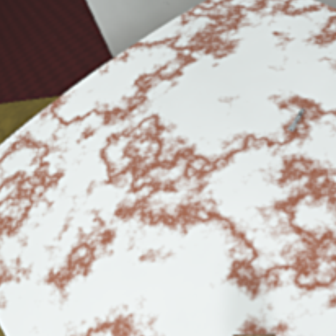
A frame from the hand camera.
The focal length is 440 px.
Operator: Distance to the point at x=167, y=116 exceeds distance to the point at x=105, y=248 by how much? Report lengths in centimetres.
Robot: Approx. 6 centimeters
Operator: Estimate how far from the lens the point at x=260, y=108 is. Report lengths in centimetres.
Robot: Approx. 33 centimeters
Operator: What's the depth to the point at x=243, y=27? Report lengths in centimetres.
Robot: Approx. 41 centimeters
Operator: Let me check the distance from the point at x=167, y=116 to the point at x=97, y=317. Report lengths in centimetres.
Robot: Approx. 17 centimeters
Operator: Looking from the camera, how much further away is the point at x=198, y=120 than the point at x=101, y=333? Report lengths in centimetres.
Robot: Approx. 9 centimeters
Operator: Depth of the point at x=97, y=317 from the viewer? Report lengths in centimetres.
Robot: Approx. 26 centimeters
